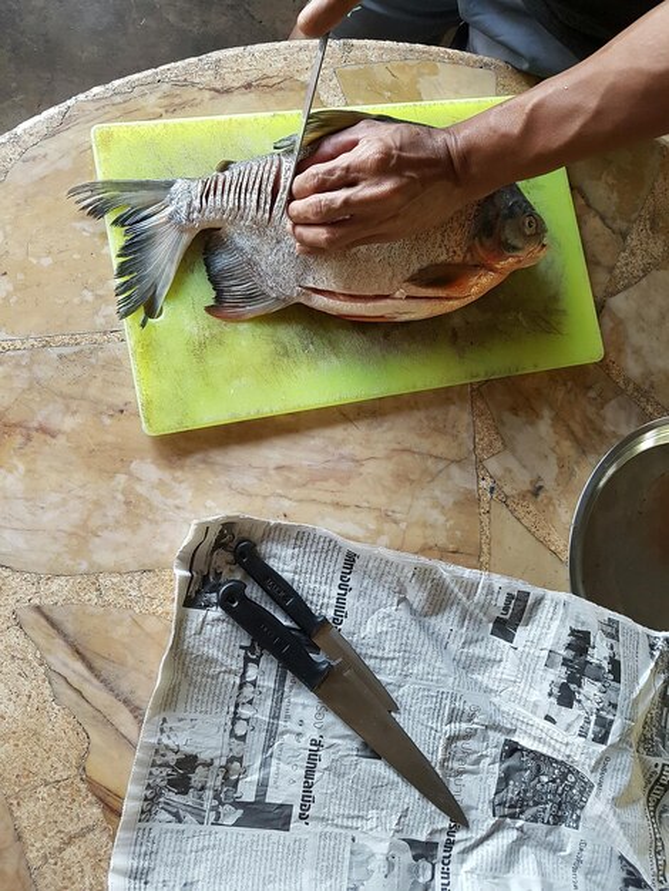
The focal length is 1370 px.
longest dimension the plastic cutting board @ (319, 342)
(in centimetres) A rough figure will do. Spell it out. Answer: Thirty-nine centimetres.
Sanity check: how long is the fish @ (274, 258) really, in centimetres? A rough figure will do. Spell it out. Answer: Thirty-seven centimetres.
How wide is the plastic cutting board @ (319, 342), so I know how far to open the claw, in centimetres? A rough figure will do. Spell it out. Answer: Twenty-four centimetres.
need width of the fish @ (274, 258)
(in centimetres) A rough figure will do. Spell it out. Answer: Fifteen centimetres.
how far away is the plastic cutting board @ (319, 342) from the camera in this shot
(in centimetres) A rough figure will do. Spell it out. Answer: One hundred ten centimetres.
